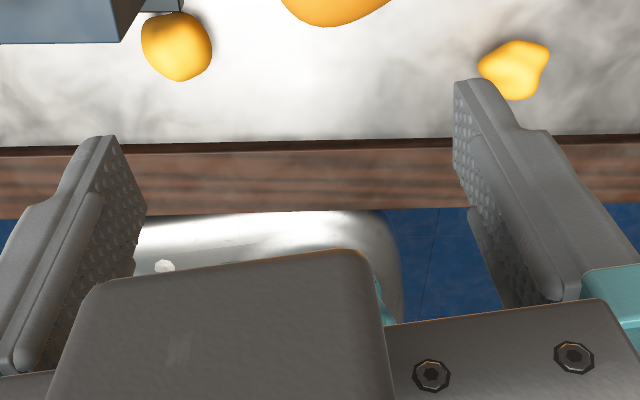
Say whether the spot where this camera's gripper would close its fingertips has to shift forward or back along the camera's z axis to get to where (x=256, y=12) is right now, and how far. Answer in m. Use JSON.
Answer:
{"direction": "forward", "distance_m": 0.306}

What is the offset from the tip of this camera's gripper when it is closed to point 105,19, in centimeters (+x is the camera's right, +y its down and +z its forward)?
(-12.6, -9.8, 17.8)

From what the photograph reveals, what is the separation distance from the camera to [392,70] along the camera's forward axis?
0.50m

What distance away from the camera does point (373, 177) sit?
55.7 cm

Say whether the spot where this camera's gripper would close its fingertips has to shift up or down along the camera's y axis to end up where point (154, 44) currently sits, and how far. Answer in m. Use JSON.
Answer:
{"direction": "up", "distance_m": 0.112}

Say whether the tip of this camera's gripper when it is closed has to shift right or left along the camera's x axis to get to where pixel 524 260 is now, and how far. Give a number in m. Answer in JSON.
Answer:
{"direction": "right", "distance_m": 0.046}

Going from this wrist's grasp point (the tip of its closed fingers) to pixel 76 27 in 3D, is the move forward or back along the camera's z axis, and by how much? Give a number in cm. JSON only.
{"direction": "forward", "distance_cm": 18.0}

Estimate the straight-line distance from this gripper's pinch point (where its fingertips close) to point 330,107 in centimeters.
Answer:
37.6

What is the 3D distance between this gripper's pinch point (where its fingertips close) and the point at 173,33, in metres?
0.32

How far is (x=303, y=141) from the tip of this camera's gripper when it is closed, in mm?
389

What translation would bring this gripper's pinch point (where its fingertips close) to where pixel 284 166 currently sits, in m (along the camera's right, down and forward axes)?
(-0.027, -0.019, 0.385)

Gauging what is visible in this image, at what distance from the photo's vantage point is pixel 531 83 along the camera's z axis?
468 mm

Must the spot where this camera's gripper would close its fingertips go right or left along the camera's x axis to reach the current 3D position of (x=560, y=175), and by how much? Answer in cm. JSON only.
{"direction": "right", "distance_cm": 5.8}

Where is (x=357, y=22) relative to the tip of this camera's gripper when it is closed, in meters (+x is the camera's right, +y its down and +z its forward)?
(0.042, -0.142, 0.317)

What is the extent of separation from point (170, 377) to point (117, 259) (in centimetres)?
10.1

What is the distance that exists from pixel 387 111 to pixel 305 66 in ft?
0.31

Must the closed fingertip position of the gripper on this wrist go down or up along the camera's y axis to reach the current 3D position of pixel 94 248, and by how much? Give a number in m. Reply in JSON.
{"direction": "down", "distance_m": 0.027}

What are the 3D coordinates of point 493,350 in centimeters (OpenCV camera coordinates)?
(2.2, 1.9, 6.9)

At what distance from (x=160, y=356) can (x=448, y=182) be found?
54.0cm

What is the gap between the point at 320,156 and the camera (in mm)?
537
